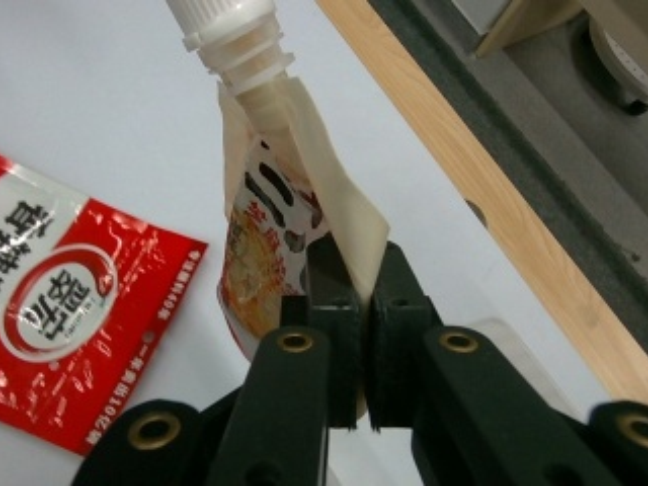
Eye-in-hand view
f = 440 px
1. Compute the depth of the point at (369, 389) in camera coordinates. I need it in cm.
8.3 cm
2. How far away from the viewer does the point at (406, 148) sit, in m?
0.438 m
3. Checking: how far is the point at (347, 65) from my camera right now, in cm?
46.2 cm
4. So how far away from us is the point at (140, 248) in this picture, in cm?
32.3 cm
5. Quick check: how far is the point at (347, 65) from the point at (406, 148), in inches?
4.4 in
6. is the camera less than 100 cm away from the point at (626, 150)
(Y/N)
N
